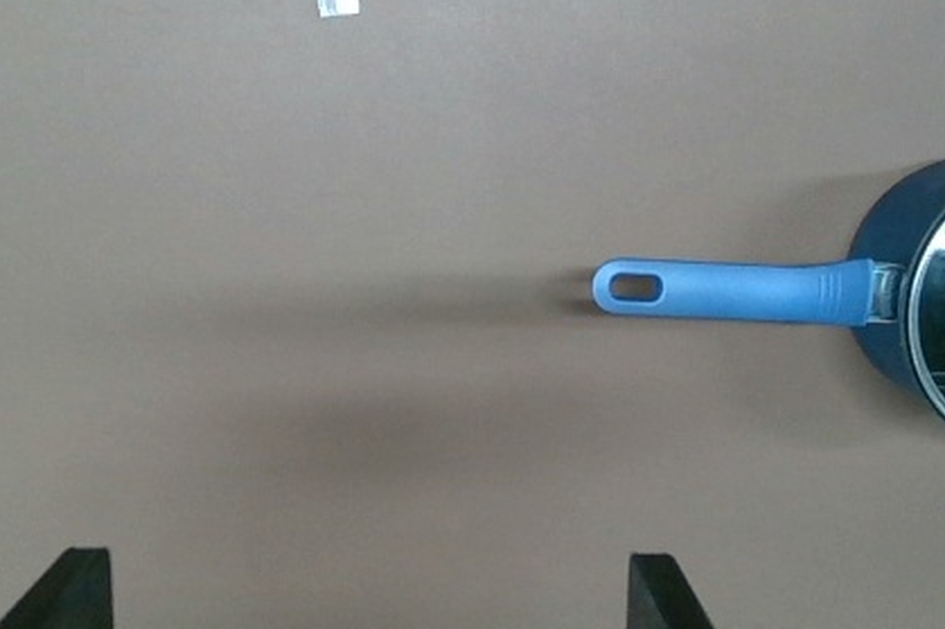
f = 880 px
What's the lateral misalignment of the pot @ 894,231 relative to the jaws?
(A) 28.0 cm to the left (B) 28.0 cm to the right
B
In this wrist-cam shot, should you move up or down to point straight at the pot @ 894,231?
(A) down (B) up
B
The pot @ 894,231: still ahead of the fingertips after they advance 10 cm in the direction they face?
(A) No (B) Yes
B
